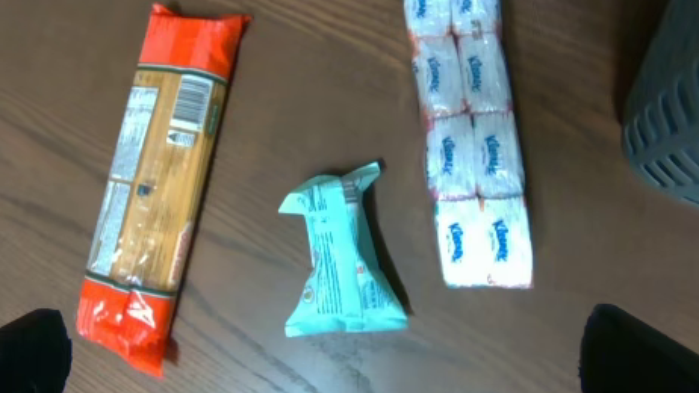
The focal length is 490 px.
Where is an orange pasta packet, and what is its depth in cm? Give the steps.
Location: (177, 94)
Endpoints: (116, 352), (198, 18)
Size in pixels = √((198 − 116)² + (352 − 18)²) = 344 px
True size ≈ 27.7 cm
Distance from the camera = focal length × true size / size in pixels = 490 × 27.7 / 344 = 39.5 cm
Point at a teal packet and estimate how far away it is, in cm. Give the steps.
Location: (348, 301)
Endpoints: (319, 177), (347, 331)
Size in pixels = √((347 − 319)² + (331 − 177)²) = 157 px
True size ≈ 11.2 cm
Distance from the camera = focal length × true size / size in pixels = 490 × 11.2 / 157 = 35.0 cm
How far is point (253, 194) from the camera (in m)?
0.410
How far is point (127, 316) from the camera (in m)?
0.381
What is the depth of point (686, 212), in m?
0.328
